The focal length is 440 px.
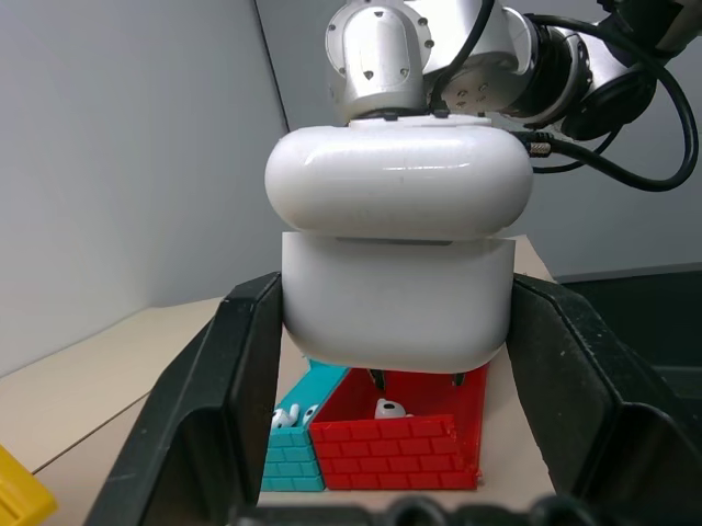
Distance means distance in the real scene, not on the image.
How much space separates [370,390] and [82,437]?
25.3cm

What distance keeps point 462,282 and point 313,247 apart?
31 mm

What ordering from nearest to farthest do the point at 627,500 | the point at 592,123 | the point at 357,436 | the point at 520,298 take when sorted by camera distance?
the point at 627,500 → the point at 520,298 → the point at 357,436 → the point at 592,123

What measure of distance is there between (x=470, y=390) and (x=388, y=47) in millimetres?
193

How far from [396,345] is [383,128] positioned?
44 millimetres

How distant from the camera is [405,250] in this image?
3.45 inches

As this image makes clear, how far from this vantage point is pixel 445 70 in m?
0.245

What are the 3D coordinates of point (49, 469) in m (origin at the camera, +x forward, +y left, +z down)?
(0.312, 0.218, 0.149)

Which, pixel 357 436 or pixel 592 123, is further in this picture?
pixel 592 123

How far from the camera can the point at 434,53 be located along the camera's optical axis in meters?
0.244

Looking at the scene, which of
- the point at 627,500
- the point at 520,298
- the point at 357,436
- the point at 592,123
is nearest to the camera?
the point at 627,500

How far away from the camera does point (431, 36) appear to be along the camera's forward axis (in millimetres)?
244

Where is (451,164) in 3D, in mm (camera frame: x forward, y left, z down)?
(73, -17, -17)

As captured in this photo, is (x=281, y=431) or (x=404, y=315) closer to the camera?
(x=404, y=315)

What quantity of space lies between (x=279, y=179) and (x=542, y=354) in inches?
2.27

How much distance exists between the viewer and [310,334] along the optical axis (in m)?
0.095

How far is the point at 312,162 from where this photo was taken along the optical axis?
7.7 centimetres

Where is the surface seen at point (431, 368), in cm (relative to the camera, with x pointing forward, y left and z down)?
(9.2, -1.7, 2.2)

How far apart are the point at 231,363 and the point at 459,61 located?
0.760 feet

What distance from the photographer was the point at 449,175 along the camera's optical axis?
7.3 cm

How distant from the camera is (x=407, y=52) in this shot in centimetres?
22.1

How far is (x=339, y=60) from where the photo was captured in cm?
22.9

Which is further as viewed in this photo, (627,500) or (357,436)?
(357,436)
